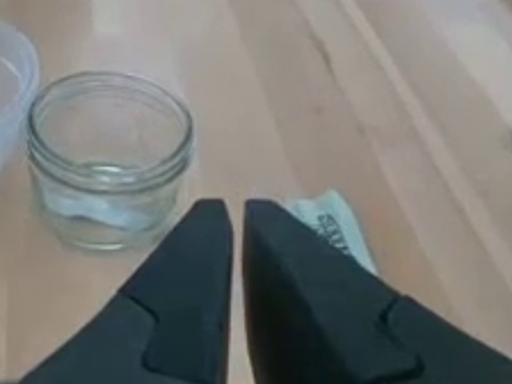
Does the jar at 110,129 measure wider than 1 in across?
yep

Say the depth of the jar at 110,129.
34.0 cm

